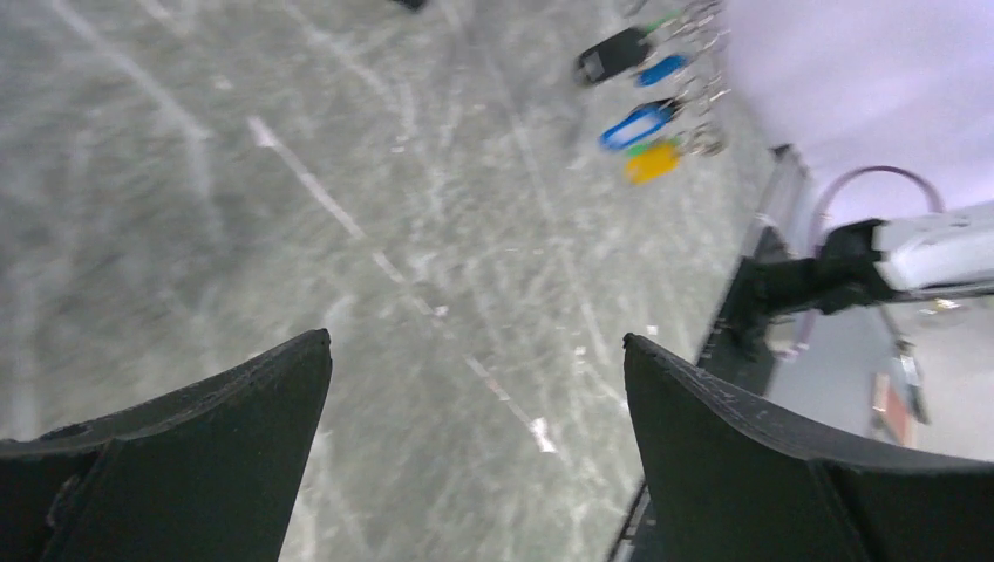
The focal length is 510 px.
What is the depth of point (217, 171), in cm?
29.6
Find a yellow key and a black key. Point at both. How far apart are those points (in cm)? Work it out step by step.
Yellow key: at (657, 160), depth: about 40.6 cm
Black key: at (623, 52), depth: about 30.8 cm
Gap across the image: about 6.7 cm
Depth gap = 40.6 - 30.8 = 9.8 cm
Total distance = sqrt(gap across the image^2 + depth gap^2) = sqrt(6.7^2 + 9.8^2) = 11.9 cm
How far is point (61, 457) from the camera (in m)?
0.061
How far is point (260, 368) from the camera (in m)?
0.110
